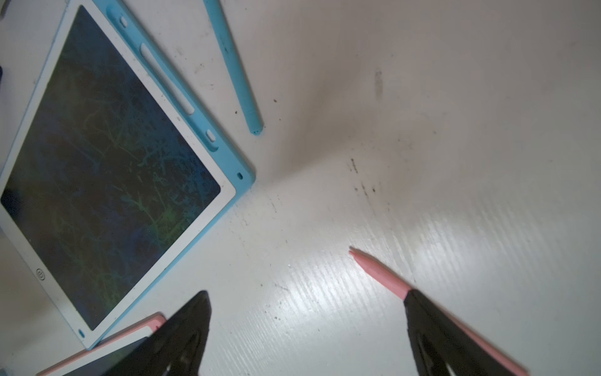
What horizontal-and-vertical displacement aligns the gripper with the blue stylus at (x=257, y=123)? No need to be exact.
Left by 3 cm, then up by 6 cm
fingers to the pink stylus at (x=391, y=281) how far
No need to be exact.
6 cm
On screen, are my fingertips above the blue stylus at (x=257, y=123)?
No
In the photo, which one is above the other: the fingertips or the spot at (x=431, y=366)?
The fingertips
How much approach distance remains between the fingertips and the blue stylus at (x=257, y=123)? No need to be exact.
7 cm
